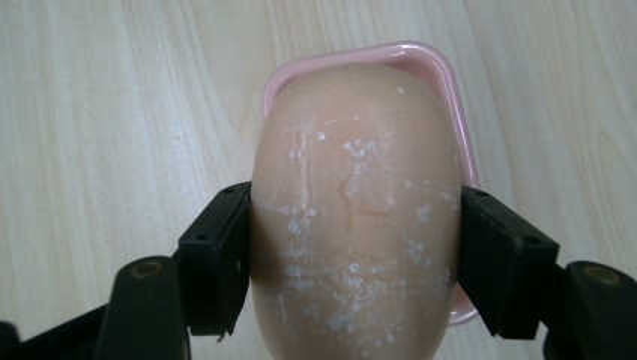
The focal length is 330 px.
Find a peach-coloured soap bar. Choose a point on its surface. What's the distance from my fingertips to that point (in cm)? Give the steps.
Where the fingertips would meet: at (343, 198), depth ≈ 11.2 cm
Peach-coloured soap bar: at (355, 215), depth ≈ 6.9 cm
Ahead = object depth - fingertip depth = 6.9 - 11.2 = -4.3 cm
Right of the fingertips ≈ -0.1 cm
Down from the fingertips ≈ 0.1 cm
Straight-line distance = √(ahead² + right² + down²) = √((-4.3)² + (-0.1)² + 0.1²) = 4.3 cm
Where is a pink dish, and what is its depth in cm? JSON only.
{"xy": [410, 56], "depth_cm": 14.0}
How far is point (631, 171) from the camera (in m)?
0.168
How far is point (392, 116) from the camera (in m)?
0.072
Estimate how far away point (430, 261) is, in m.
0.074
